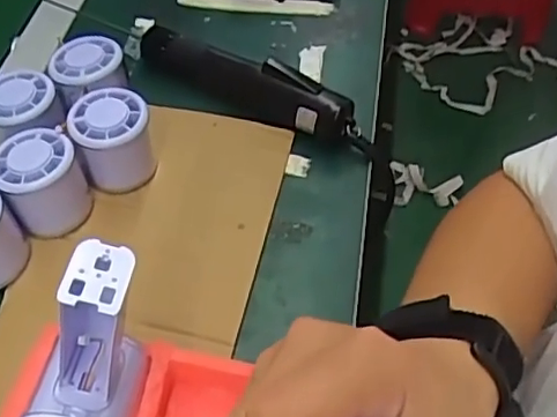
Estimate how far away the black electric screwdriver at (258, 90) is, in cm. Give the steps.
Edge pixels: (141, 33), (376, 150)
Actual size across the view: about 21.7 cm
Size in the image = sqrt((376 - 141)^2 + (150 - 33)^2) = 263 px
Focal length: about 670 px
Distance from the camera = focal length * actual size / size in the image = 670 * 21.7 / 263 = 55.3 cm
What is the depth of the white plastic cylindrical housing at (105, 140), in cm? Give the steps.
Edge pixels: (111, 87), (111, 193)
Actual size across the view: about 7.7 cm
Size in the image = 193 - 87 = 106 px
Distance from the camera = focal length * actual size / size in the image = 670 * 7.7 / 106 = 48.7 cm
